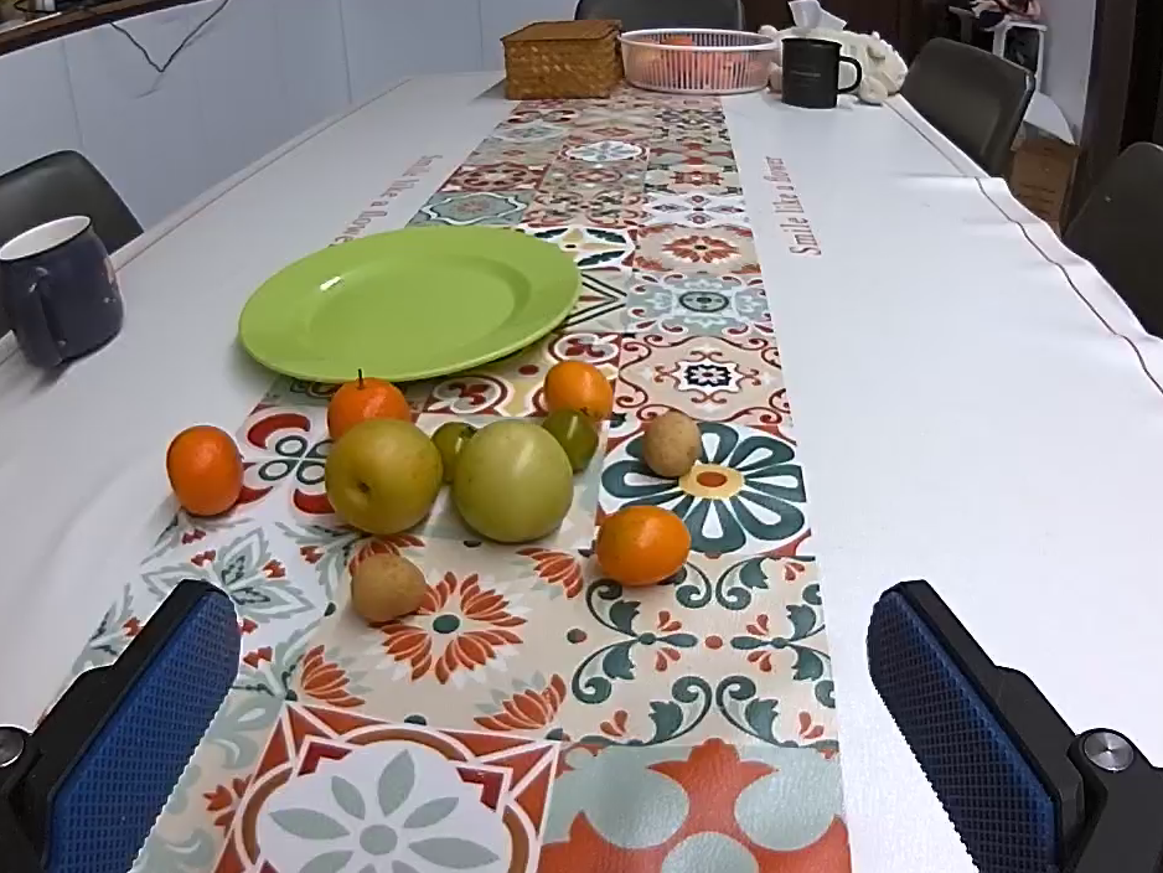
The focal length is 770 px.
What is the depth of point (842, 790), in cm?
20.5
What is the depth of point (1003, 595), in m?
0.266
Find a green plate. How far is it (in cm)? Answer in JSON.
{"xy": [422, 301], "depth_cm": 51.2}
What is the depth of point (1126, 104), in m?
1.545
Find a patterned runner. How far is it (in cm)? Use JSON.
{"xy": [512, 850], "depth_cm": 19.7}
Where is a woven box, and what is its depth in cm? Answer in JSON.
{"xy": [559, 55], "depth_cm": 107.9}
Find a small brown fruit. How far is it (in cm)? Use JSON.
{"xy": [388, 587], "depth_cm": 27.1}
